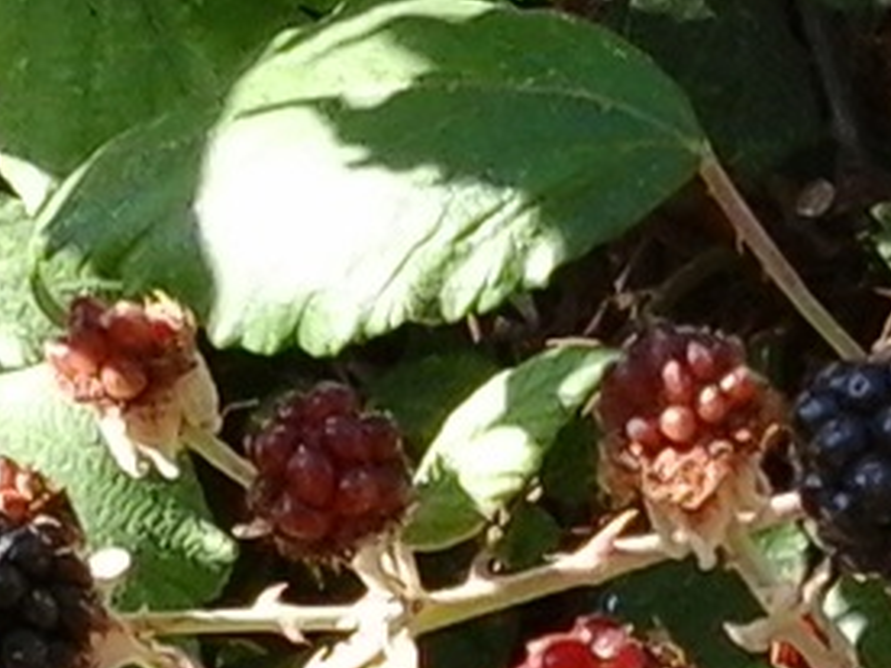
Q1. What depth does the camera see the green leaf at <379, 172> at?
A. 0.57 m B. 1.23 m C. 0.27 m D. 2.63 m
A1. C. 0.27 m

